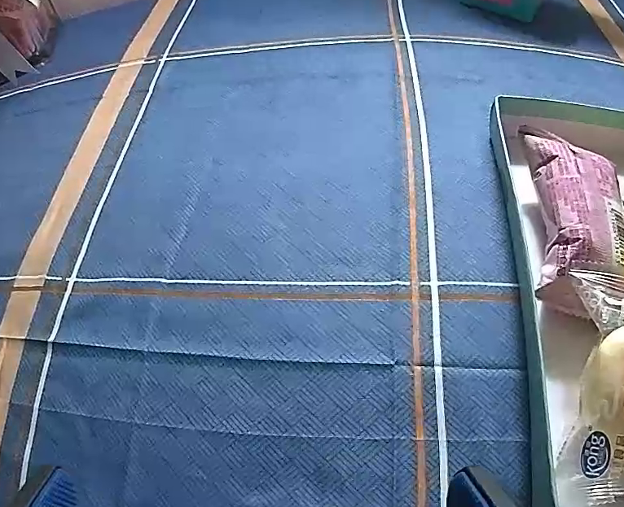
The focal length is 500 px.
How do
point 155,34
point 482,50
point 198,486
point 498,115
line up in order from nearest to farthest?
point 198,486
point 498,115
point 482,50
point 155,34

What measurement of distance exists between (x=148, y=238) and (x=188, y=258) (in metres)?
0.03

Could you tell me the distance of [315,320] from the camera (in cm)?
23.7

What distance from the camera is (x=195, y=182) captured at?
0.30 meters

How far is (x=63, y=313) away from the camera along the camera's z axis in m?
0.26

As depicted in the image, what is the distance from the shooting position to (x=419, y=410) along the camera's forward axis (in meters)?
0.21

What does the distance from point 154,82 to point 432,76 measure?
0.702 feet

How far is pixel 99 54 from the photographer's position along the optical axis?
16.81 inches

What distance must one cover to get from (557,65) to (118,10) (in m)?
0.44

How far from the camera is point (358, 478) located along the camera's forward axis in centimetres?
19.2

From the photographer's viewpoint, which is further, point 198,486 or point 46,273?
point 46,273

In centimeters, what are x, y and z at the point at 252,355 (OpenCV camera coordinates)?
(-2.8, 4.7, 22.9)

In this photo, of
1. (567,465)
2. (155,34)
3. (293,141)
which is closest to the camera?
(567,465)

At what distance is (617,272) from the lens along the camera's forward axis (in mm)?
190

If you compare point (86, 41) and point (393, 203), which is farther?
point (86, 41)

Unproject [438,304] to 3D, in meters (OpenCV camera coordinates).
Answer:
(0.061, 0.023, 0.235)

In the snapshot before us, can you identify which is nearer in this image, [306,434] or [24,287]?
[306,434]

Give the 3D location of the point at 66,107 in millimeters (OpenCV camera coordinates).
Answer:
(-204, -132, 381)

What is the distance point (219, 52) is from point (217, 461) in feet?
1.06

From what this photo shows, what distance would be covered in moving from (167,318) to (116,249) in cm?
6.3

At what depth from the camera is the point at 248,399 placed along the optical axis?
217mm

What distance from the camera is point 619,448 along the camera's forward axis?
0.15m

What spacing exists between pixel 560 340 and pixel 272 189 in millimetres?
176
